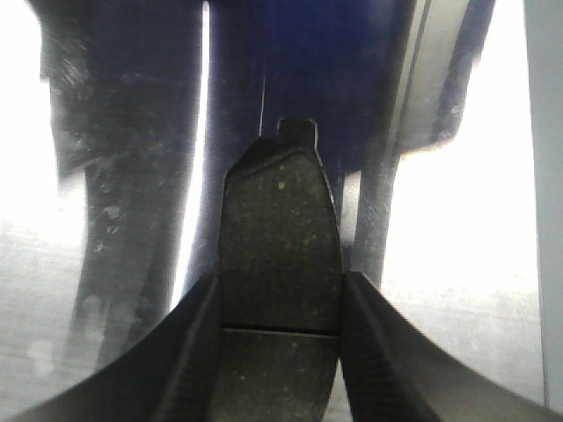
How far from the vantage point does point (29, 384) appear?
0.853 feet

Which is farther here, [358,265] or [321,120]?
[321,120]

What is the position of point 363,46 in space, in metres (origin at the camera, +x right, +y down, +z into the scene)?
(0.064, -0.116, 0.334)

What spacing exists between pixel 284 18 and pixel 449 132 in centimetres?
15.6

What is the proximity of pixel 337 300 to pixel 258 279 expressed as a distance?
0.88 inches

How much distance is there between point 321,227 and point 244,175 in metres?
0.025

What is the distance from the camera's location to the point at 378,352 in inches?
3.25

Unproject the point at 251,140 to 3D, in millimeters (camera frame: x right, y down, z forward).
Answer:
(-21, -41, 311)

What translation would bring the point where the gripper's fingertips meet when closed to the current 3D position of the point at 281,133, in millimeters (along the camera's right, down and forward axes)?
(0, -48, 3)

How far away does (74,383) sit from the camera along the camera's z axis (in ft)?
0.850

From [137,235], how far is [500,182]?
0.242 metres

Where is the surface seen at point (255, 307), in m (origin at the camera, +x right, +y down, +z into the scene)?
(-0.007, 0.030, 0.120)

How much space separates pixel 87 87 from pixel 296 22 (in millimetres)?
169

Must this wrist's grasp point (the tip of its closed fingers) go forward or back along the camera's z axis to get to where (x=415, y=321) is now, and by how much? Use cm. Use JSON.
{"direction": "forward", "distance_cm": 14.1}

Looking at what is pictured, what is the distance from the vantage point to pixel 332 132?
0.309 m

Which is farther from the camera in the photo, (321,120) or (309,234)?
(321,120)

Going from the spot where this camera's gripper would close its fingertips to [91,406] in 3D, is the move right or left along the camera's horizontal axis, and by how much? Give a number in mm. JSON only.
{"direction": "left", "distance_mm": 26}

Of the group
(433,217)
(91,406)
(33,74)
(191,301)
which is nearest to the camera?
(91,406)

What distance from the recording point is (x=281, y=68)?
0.331m

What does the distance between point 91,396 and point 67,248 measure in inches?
9.94

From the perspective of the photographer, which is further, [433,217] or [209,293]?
[433,217]

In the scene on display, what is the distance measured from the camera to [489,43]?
327 millimetres

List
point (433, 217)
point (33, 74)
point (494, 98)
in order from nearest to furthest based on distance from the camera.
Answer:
1. point (433, 217)
2. point (494, 98)
3. point (33, 74)

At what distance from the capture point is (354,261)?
276 mm

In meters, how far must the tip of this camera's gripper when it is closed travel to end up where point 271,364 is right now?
0.017

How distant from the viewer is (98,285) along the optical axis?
279 millimetres

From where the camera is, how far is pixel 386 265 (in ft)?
0.898
